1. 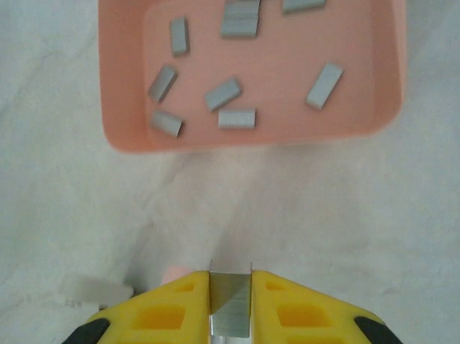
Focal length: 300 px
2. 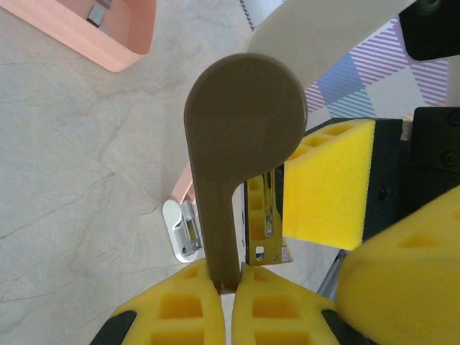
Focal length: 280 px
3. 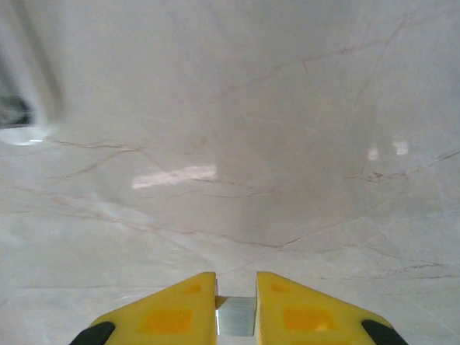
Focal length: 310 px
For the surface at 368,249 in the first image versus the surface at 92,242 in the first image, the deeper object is the surface at 92,242 in the first image.
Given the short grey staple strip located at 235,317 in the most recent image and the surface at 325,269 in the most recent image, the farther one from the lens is the surface at 325,269 in the most recent image.
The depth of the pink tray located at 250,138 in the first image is twenty-one centimetres.
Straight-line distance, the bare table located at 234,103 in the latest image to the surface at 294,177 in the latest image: three centimetres.
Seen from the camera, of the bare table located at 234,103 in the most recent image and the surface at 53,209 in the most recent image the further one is the surface at 53,209 in the most recent image.
